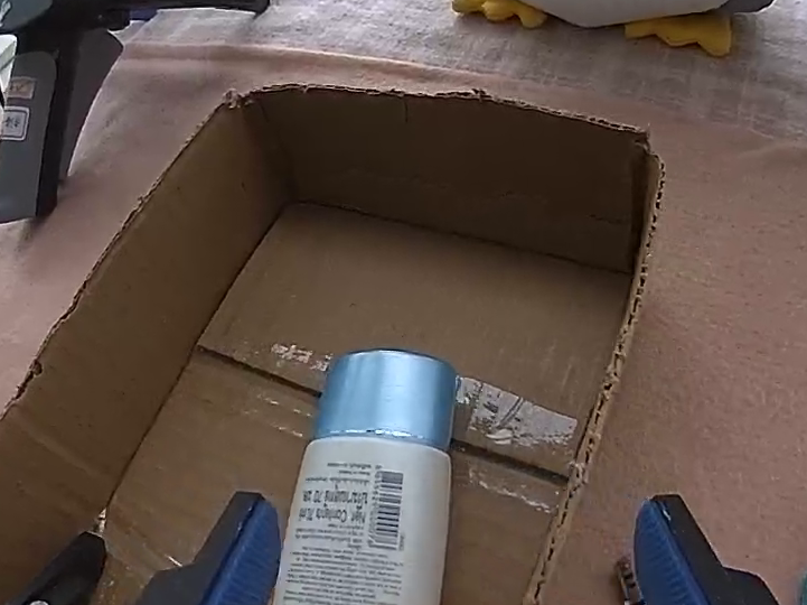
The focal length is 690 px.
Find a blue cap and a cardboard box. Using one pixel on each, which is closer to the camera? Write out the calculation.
Blue cap: at (379, 390), depth ≈ 20.2 cm
Cardboard box: at (479, 233), depth ≈ 26.1 cm
Compare the depths: 20.2 < 26.1
Closer: blue cap
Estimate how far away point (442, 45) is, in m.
0.349
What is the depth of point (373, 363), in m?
0.208
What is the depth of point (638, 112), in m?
0.296
